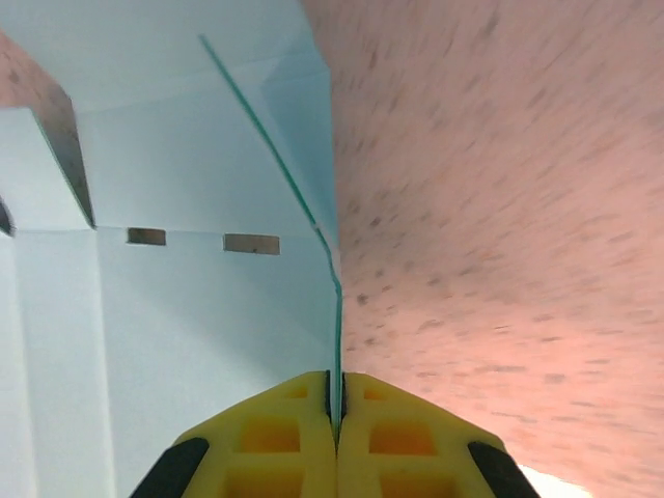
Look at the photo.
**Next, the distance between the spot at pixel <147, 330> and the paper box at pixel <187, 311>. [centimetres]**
2.1 cm

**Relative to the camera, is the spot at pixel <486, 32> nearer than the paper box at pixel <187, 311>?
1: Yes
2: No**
1: Yes

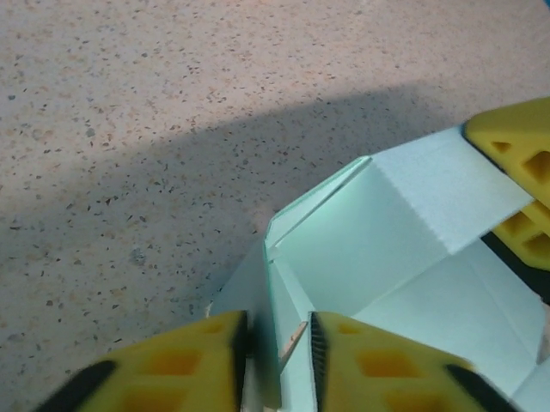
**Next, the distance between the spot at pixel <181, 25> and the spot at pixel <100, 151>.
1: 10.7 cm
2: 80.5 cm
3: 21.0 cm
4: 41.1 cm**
1: 10.7 cm

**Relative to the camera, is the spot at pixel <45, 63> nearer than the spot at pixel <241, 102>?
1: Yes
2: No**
1: Yes

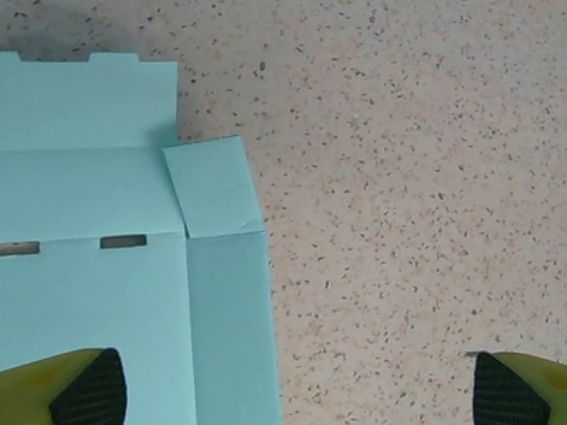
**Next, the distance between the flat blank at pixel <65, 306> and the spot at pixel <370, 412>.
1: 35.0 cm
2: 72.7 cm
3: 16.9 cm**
3: 16.9 cm

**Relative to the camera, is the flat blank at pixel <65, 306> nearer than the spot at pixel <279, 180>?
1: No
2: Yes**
2: Yes

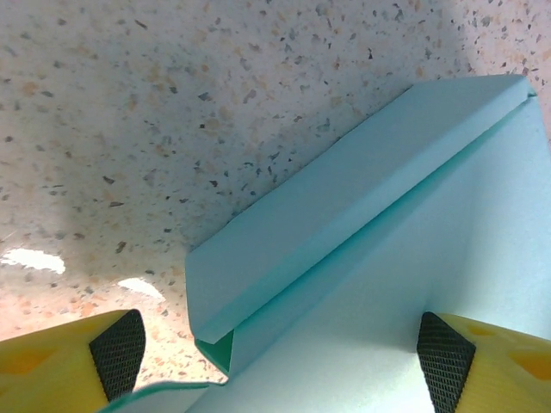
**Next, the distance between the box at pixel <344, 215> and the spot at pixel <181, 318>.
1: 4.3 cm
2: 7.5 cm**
2: 7.5 cm

